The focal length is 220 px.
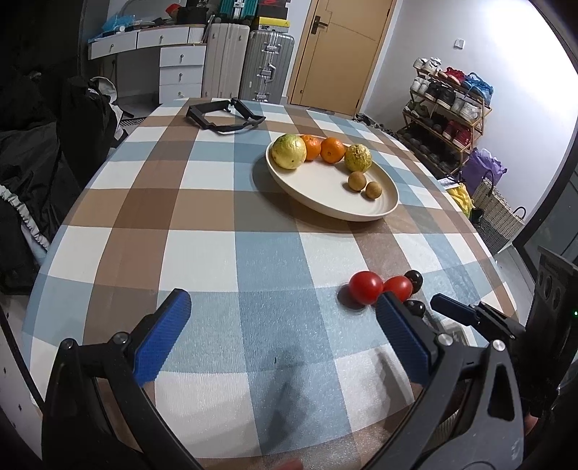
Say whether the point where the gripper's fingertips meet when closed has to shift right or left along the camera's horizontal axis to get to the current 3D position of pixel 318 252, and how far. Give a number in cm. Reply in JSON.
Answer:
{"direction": "right", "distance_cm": 3.4}

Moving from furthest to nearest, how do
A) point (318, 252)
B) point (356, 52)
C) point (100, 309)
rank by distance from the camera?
point (356, 52) > point (318, 252) > point (100, 309)

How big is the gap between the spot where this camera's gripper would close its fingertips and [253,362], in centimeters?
6.3

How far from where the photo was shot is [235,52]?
1.219m

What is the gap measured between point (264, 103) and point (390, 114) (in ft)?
6.704

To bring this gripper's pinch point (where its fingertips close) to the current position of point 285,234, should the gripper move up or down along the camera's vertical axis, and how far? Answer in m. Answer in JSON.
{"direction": "up", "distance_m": 0.027}

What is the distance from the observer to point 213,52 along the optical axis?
3.847 feet

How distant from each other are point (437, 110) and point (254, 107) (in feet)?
5.439

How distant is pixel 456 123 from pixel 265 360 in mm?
1747

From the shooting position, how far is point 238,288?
172 mm

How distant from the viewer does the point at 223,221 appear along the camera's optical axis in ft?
0.716

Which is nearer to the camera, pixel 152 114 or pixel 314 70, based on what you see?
pixel 152 114

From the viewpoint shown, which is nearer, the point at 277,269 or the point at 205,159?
the point at 277,269

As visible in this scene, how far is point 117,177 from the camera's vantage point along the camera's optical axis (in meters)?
0.226

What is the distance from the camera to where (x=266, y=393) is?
0.389 ft

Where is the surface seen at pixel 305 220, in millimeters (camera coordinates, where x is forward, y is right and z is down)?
(245, 24, -7)

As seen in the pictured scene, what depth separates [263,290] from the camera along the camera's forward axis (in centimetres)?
17.6

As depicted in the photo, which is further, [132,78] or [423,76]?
[132,78]

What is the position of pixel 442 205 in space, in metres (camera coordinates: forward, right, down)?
(0.371, 0.327, -0.043)

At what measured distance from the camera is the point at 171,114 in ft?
1.268

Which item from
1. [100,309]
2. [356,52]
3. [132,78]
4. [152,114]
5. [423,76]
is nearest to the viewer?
[100,309]

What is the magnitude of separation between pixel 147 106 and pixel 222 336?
6.824 feet

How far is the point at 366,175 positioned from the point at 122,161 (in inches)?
15.04

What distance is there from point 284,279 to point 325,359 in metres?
0.076

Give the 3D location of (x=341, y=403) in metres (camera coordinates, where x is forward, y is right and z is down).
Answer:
(0.119, 0.042, 0.128)

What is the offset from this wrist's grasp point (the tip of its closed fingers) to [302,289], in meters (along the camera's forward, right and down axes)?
(0.054, 0.017, 0.018)

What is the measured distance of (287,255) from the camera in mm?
206
